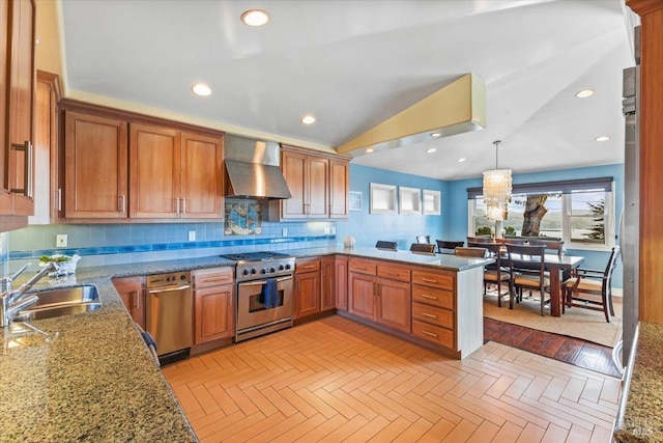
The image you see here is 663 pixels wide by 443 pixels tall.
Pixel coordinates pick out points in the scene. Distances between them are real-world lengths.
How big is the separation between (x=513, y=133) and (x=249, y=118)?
12.7 ft

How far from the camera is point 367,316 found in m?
3.71

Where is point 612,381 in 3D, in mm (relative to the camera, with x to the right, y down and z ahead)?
(2282, 1294, 2525)

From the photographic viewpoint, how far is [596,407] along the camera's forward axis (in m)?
2.20

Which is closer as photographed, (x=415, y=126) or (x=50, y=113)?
(x=50, y=113)

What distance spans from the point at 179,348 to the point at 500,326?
11.7 ft

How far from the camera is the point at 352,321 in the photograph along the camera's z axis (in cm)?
397

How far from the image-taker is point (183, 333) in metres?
2.89

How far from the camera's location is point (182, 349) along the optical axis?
290 centimetres

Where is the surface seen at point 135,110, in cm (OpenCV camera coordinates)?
(-179, -101, 285)

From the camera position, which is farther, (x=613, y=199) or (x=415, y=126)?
(x=613, y=199)

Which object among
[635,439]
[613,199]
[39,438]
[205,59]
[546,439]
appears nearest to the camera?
[635,439]

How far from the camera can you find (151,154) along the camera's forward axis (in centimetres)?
297

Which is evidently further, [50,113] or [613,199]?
[613,199]

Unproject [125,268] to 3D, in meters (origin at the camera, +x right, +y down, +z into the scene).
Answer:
(-1.86, 0.42, 2.82)

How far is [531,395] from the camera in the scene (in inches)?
92.0

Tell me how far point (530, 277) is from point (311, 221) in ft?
10.8

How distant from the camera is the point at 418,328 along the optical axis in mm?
3174

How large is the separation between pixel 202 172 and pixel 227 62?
4.01ft

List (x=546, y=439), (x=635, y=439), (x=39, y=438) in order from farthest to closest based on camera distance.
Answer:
(x=546, y=439) > (x=39, y=438) > (x=635, y=439)

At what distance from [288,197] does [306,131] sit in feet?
2.85

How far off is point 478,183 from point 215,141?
5.86 metres

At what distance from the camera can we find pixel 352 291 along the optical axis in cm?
389
